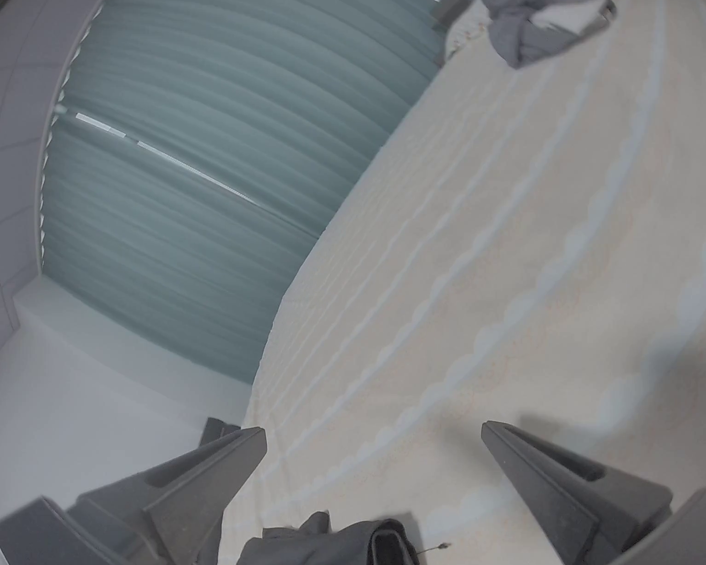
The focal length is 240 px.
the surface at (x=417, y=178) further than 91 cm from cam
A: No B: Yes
A
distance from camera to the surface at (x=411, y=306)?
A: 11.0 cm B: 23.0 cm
B
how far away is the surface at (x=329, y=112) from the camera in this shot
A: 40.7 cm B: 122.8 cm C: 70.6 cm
B
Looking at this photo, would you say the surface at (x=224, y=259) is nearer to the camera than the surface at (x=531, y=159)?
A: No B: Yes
A
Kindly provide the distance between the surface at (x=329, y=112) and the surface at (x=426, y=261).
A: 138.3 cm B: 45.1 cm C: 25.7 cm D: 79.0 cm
A
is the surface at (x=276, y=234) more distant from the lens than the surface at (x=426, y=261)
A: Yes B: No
A
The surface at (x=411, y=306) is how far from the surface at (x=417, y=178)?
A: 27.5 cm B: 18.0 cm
A
